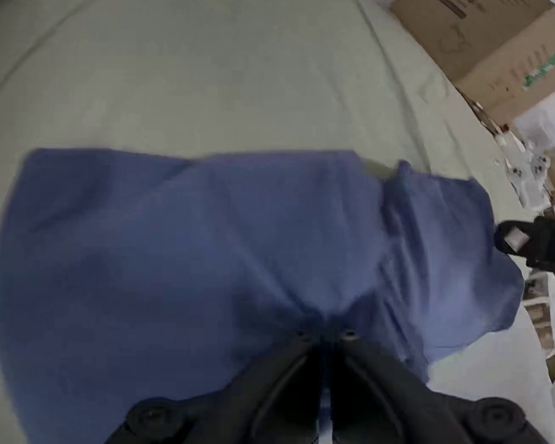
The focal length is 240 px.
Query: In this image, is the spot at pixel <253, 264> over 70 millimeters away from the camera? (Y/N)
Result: Y
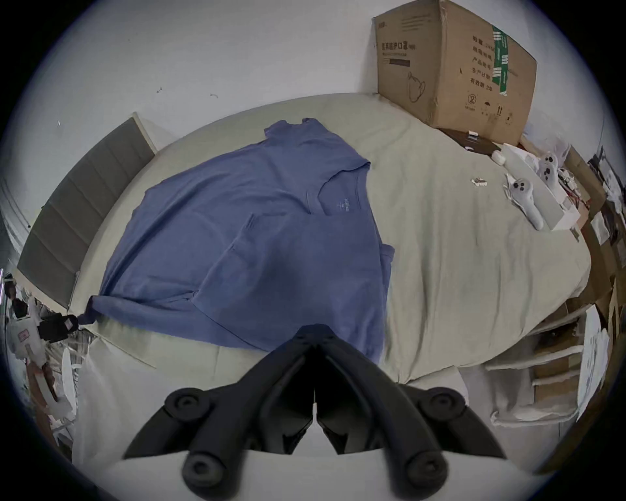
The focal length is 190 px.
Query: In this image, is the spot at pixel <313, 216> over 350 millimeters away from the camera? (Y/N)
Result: N
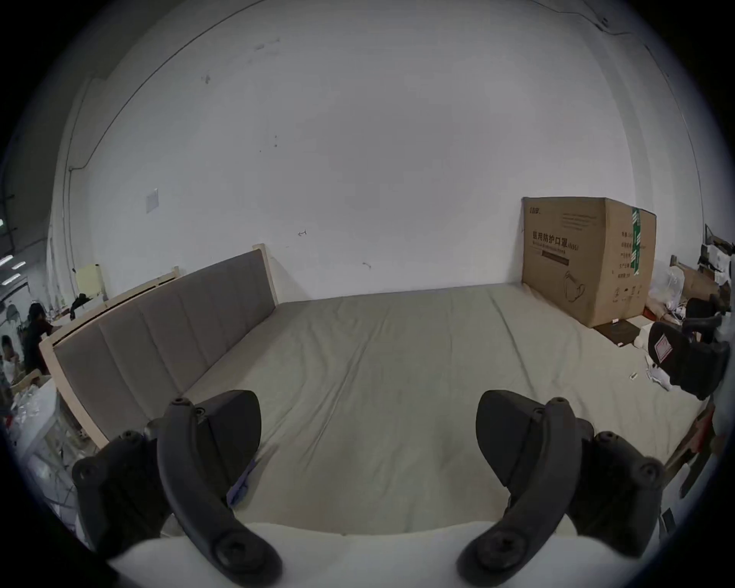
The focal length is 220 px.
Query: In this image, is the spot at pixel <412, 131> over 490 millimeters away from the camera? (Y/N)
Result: Y
